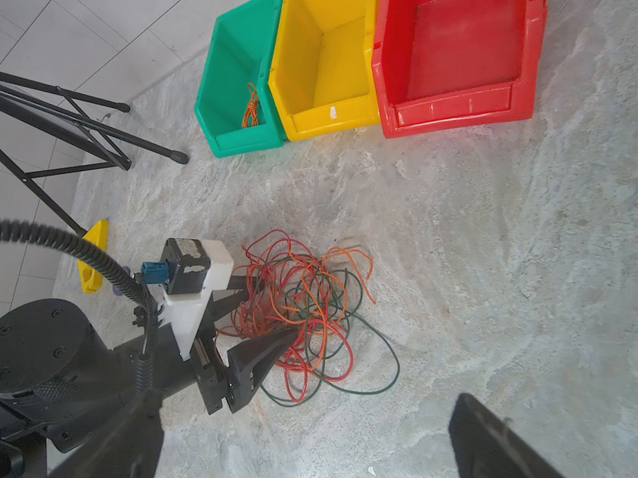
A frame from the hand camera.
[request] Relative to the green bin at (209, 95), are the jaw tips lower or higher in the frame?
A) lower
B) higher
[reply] A
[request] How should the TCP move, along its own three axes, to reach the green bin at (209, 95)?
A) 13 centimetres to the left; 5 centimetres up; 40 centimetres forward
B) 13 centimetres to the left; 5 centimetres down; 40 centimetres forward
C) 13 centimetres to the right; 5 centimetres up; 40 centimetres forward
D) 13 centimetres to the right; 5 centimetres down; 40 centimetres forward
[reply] A
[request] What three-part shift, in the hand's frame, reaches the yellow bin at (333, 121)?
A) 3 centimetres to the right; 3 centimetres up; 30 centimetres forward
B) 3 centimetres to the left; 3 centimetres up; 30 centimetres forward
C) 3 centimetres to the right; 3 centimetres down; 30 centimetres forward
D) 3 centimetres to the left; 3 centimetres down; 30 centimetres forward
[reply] A
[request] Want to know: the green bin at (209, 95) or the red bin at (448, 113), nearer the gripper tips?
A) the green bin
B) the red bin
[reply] B
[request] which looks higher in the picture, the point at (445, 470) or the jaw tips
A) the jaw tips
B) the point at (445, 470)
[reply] A
